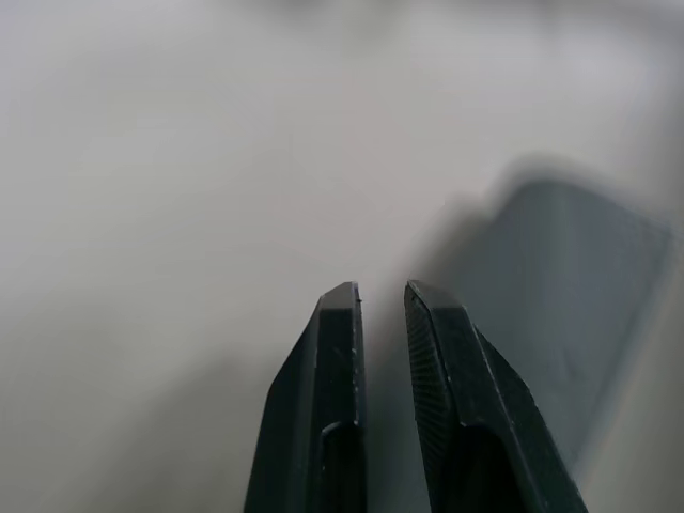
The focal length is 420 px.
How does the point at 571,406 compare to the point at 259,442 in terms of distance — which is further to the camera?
the point at 571,406

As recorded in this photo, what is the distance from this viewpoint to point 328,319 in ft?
0.249

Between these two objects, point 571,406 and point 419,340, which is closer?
point 419,340

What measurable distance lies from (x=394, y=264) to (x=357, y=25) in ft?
0.474

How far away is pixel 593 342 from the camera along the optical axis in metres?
0.141

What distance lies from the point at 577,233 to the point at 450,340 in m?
0.122

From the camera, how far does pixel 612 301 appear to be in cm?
15.0

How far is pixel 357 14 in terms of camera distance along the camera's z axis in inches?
8.96

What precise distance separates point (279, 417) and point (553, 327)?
11.4 cm

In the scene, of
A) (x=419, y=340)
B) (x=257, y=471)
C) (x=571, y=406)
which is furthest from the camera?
(x=571, y=406)

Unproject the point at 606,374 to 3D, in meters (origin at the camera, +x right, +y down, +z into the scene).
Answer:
(0.086, 0.038, 0.136)

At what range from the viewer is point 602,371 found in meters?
0.136

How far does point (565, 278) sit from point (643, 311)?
29mm

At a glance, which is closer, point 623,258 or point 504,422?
point 504,422

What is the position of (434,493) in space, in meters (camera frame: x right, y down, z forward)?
(0.015, 0.039, 0.069)

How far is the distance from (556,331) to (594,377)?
0.018 m

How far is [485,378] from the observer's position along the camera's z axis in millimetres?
64

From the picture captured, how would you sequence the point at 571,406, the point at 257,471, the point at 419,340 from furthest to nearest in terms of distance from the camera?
the point at 571,406 > the point at 419,340 > the point at 257,471

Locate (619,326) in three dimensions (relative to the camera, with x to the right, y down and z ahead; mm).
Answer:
(96, 24, 145)

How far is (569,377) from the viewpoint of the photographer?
13.4cm

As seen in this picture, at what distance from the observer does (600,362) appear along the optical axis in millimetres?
138

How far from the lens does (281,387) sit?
67 mm
